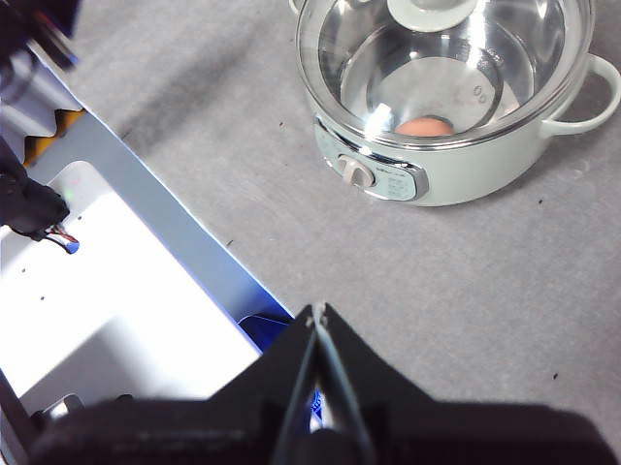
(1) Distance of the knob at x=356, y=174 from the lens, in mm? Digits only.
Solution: 394
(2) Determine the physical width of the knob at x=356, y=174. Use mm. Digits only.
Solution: 35
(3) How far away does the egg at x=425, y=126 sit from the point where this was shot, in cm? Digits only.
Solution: 45.4
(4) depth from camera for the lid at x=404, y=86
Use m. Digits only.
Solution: 0.479
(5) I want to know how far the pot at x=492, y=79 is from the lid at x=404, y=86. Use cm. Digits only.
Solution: 9.0
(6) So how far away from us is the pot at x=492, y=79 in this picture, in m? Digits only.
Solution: 0.454
